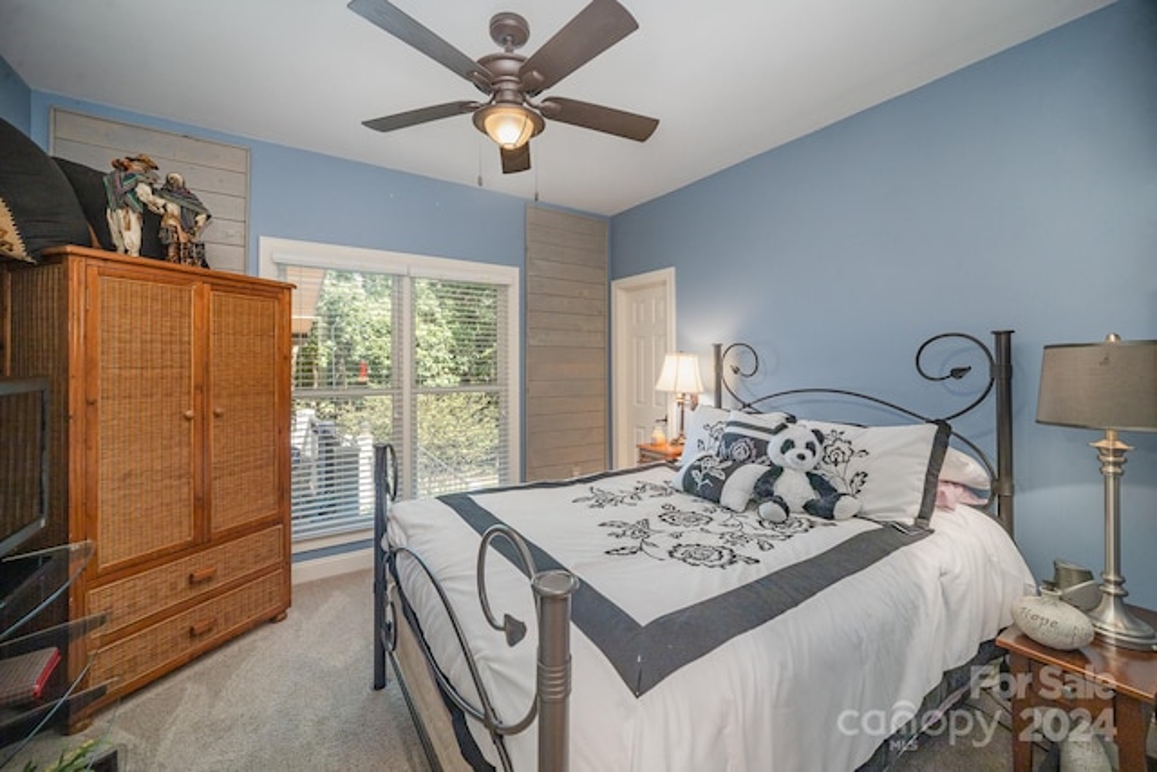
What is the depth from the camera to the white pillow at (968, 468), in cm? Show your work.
Edge pixels: (940, 468), (991, 483)
True span parallel to the image plane ≈ 22.2 cm
Span in the image = √((991 − 940)² + (483 − 468)²) = 53 px
Focal length ≈ 470 px
Distance = focal length × true span ÷ span in the image = 470 × 22.2 ÷ 53 = 196.9 cm
